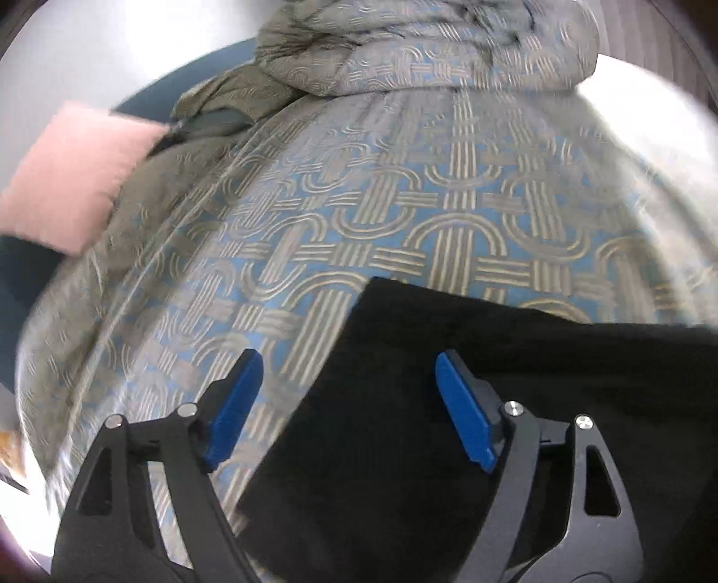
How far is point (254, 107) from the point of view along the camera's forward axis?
479mm

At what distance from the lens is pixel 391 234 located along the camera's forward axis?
176 mm

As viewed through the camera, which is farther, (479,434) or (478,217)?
(478,217)

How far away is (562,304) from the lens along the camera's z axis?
0.106 metres

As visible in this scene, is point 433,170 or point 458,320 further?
point 433,170

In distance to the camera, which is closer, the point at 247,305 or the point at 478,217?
the point at 478,217

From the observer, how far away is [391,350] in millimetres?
128

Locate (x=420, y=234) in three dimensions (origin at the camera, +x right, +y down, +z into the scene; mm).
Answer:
(45, -31, 167)

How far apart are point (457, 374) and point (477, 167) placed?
17.0cm

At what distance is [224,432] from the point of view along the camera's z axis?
70 mm

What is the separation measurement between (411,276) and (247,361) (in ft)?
0.316

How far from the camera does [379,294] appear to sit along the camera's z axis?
150 millimetres

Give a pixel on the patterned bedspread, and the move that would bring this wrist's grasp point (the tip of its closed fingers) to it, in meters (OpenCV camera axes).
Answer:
(404, 215), offset (0.039, -0.082, 0.052)

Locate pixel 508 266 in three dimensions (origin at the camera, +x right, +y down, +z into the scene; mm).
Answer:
(86, -9, 131)

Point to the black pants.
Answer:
(449, 426)

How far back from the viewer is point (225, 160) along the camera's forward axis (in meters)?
0.394

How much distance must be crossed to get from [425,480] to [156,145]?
789mm

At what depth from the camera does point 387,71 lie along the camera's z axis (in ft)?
1.166

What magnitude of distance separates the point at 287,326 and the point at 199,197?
0.945 ft
